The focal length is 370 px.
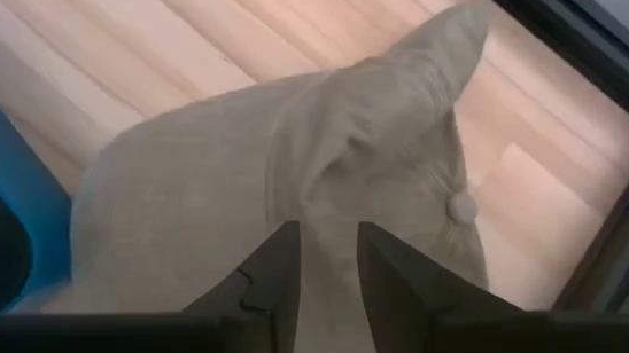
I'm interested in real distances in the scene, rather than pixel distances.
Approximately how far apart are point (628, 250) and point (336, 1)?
233 millimetres

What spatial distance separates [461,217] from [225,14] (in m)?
0.17

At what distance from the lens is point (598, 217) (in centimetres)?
24.0

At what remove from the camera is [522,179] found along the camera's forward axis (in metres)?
0.24

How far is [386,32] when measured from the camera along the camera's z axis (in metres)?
0.23

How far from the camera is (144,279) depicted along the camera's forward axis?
0.15 metres

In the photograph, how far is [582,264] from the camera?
23.2 centimetres

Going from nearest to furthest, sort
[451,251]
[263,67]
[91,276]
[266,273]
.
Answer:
[266,273] < [91,276] < [451,251] < [263,67]

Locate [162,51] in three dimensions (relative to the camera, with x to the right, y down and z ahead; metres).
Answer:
(-0.088, -0.072, 0.209)

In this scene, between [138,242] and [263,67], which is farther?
[263,67]

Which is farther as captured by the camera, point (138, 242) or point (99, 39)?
point (99, 39)

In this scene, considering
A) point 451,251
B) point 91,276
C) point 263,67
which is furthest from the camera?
point 263,67

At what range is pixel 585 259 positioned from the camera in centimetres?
23.3

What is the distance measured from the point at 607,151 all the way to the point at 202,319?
29.7 centimetres

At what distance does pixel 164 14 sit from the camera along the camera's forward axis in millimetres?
211

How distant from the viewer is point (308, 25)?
226 mm

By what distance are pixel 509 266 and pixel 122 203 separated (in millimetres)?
217

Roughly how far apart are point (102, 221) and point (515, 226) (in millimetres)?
228

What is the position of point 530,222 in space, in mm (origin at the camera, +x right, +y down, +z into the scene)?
(134, 29, 237)

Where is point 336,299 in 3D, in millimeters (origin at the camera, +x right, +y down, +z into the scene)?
(9, 54, 163)

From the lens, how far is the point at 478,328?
2.04 inches

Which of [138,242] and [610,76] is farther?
[610,76]

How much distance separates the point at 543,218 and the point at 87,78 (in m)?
0.28
